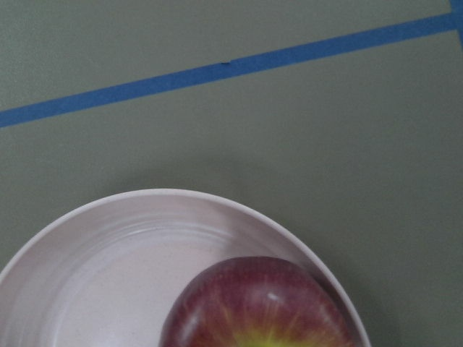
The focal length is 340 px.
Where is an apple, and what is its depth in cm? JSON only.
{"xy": [247, 301], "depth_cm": 13.4}
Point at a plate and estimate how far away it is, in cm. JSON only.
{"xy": [97, 281], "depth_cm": 18.2}
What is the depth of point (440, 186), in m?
0.177
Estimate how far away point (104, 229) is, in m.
0.173
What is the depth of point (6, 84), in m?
0.203
